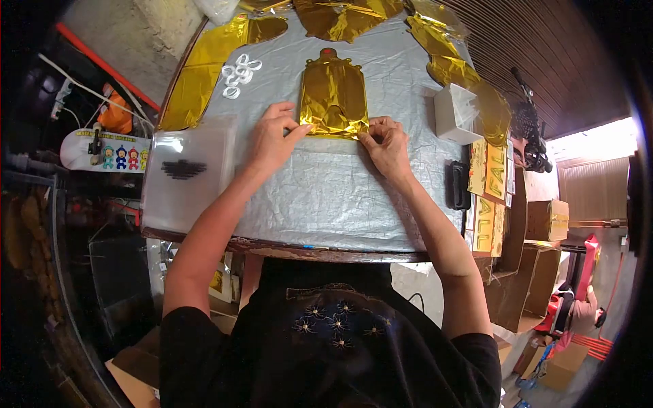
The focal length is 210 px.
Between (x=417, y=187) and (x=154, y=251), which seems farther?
(x=154, y=251)

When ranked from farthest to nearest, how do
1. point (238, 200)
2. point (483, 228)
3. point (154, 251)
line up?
1. point (154, 251)
2. point (483, 228)
3. point (238, 200)

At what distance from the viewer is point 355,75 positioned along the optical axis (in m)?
0.39

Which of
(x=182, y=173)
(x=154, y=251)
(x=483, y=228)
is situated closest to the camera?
(x=182, y=173)

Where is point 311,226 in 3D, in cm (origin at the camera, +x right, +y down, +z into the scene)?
(-1.9, 4.2, 38.5)

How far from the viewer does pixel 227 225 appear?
306 millimetres

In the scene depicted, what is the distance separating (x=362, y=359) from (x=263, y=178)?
291mm

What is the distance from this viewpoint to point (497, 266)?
2.764ft

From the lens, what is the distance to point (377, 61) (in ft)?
1.38

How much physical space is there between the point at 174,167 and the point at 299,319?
0.37 meters

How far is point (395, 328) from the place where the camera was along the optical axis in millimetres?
236

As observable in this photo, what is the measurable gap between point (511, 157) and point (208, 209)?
27.77 inches

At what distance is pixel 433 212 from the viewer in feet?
1.04

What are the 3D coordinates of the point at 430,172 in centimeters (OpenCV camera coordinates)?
(23.4, -6.6, 40.9)

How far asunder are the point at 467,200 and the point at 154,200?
2.238 ft

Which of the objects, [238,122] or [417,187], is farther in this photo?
[238,122]

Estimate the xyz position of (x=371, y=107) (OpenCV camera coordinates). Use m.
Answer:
(0.108, -0.208, 0.414)

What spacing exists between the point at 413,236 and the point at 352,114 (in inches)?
10.86

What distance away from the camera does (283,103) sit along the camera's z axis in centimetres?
36.7

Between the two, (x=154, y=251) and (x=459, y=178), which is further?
(x=154, y=251)

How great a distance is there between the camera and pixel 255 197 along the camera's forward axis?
0.38 meters

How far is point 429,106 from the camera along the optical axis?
41.9 centimetres

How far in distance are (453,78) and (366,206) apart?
0.46m
